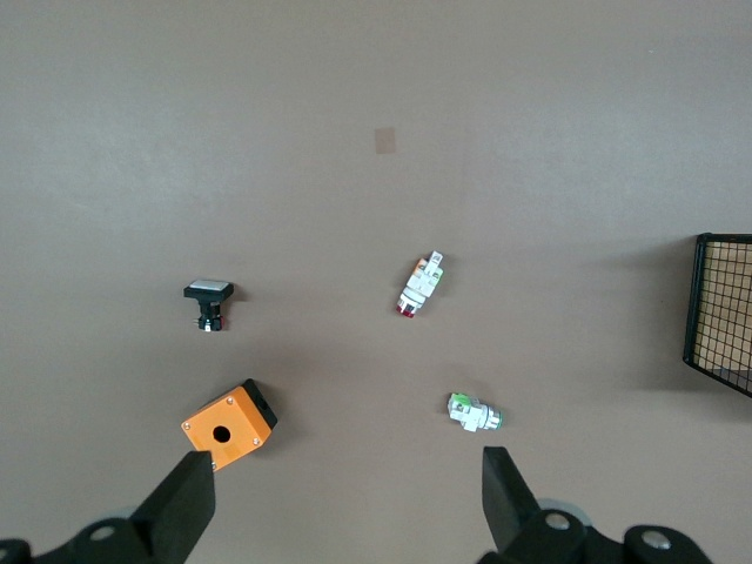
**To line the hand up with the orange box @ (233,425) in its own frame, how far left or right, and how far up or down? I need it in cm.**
Move 16.3 centimeters left and 13.3 centimeters down.

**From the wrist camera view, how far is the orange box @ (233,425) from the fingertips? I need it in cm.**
It measures 41.6 centimeters.

